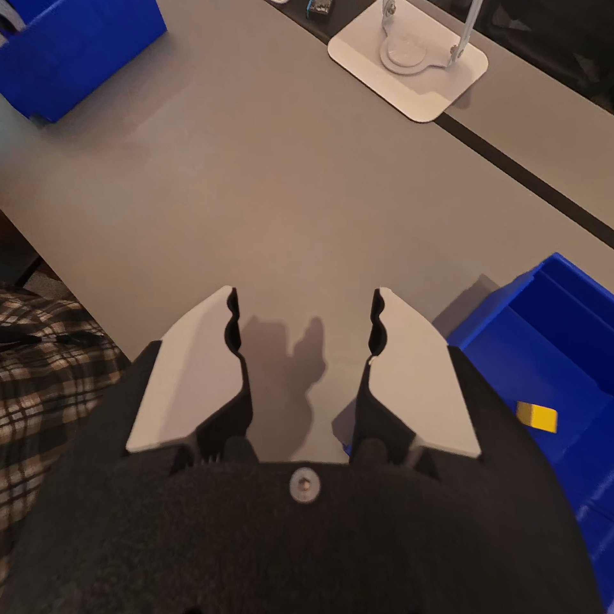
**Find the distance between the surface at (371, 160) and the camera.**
About 397 mm from the camera.

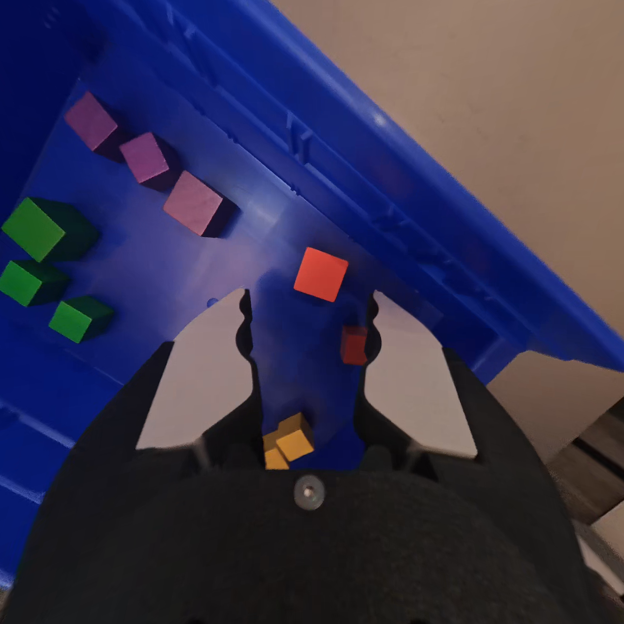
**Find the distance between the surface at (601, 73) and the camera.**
About 152 mm from the camera.

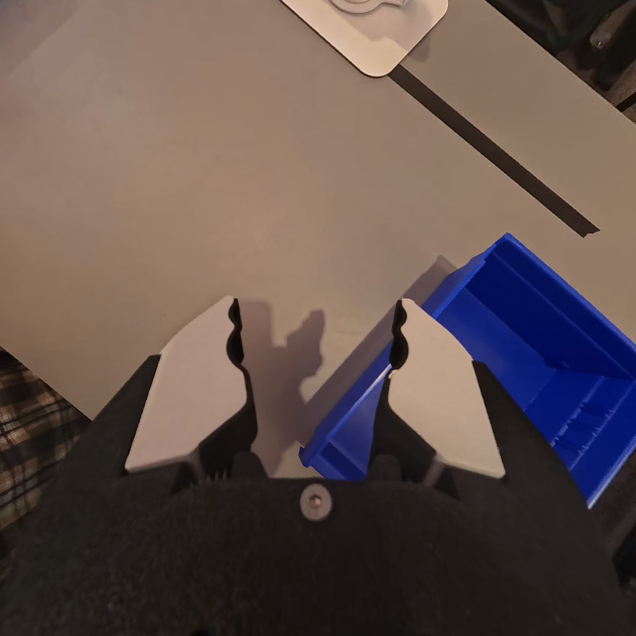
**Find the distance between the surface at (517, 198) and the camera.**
About 358 mm from the camera.

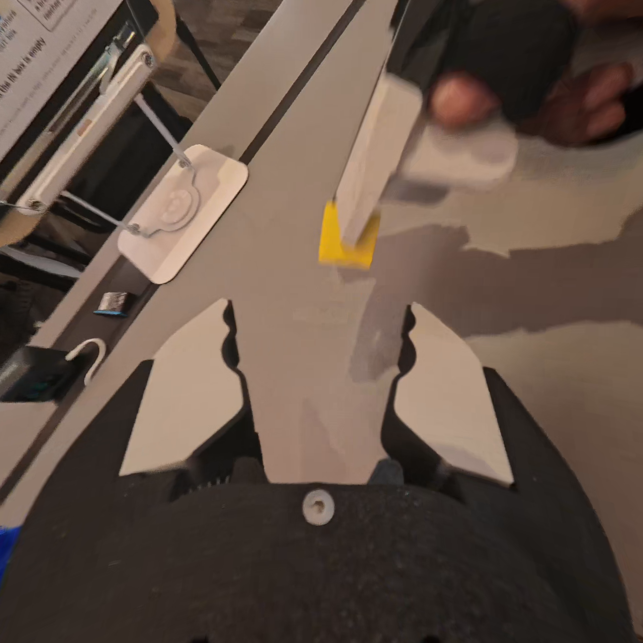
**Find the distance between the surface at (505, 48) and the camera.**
About 81 mm from the camera.

